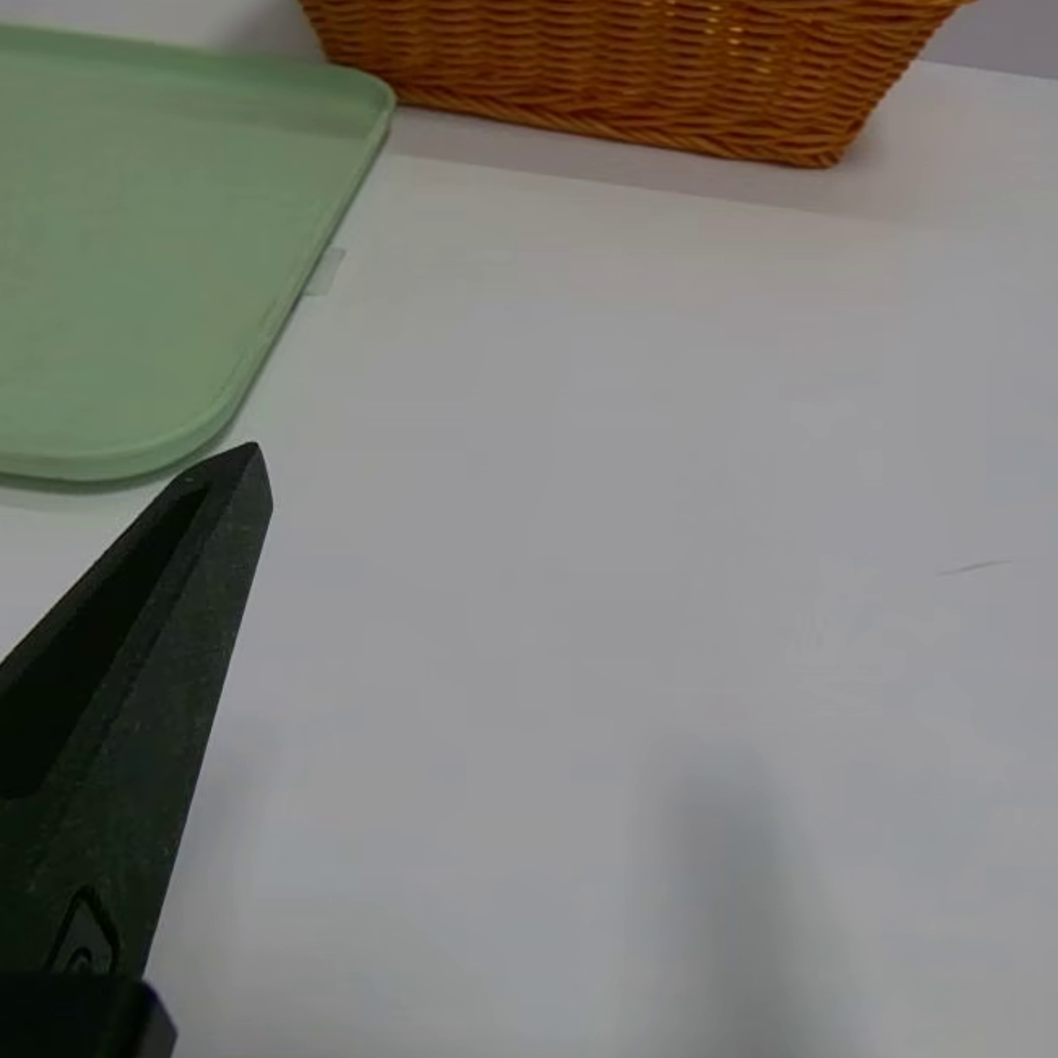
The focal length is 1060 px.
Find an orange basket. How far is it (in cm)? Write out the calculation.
Location: (719, 41)
Edges: (324, 48), (920, 48)
Apparent size = 920 - 324 = 596 px
True size ≈ 23.9 cm
Distance from the camera = focal length * true size / apparent size = 1060 * 23.9 / 596 = 42.5 cm
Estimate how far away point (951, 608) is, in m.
0.26
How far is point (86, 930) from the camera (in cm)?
7.3
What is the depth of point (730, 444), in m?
0.30
